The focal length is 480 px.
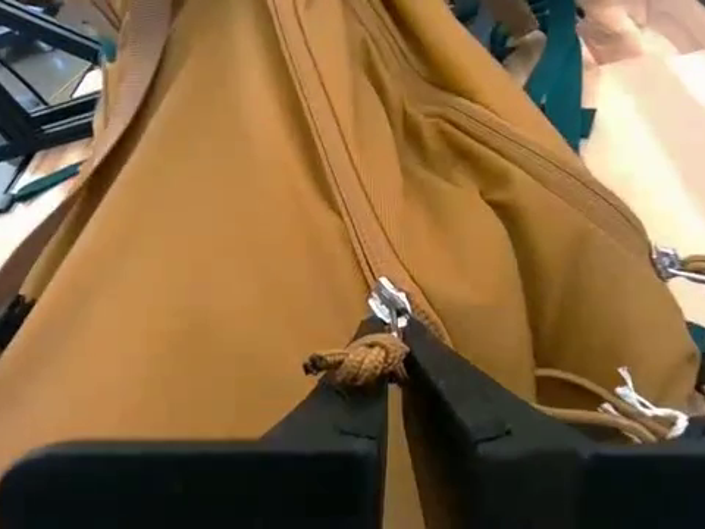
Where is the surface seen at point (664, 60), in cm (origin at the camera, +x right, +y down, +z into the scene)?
(24.1, -15.7, 36.5)

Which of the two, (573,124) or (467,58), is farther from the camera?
(573,124)

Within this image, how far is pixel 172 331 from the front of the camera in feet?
0.616

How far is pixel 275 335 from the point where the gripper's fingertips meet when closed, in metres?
0.089

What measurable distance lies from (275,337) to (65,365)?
0.274 feet

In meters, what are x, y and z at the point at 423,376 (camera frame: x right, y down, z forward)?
(0.012, 0.019, 0.080)

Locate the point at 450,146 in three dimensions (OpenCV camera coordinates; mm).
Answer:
(44, -53, 213)

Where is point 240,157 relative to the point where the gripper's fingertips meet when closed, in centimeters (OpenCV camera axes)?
(-6.0, -6.5, 10.0)

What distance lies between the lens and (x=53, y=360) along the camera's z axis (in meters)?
0.188

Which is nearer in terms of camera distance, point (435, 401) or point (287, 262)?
point (435, 401)

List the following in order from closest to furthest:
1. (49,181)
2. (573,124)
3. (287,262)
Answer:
(287,262), (573,124), (49,181)

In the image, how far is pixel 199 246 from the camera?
20.0cm

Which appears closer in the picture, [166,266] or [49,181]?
[166,266]

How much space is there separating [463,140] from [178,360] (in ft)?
0.492

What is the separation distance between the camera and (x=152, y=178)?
0.212 m

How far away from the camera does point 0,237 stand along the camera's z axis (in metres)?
0.474

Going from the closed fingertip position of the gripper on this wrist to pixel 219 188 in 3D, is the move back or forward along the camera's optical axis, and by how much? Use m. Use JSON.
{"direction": "forward", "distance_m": 0.098}

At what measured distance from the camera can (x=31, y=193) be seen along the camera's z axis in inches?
20.02

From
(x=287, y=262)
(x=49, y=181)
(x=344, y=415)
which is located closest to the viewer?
(x=344, y=415)

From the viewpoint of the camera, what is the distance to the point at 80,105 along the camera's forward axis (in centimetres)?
57.2

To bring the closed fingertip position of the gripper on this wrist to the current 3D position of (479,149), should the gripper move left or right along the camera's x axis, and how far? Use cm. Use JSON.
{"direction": "right", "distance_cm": 4.5}

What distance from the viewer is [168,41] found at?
0.790 feet

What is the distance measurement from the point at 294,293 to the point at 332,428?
0.133m

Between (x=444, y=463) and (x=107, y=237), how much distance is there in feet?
0.597

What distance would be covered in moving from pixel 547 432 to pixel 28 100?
0.737 metres

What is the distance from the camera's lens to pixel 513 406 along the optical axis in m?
0.068

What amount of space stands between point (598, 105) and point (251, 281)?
1.020 feet
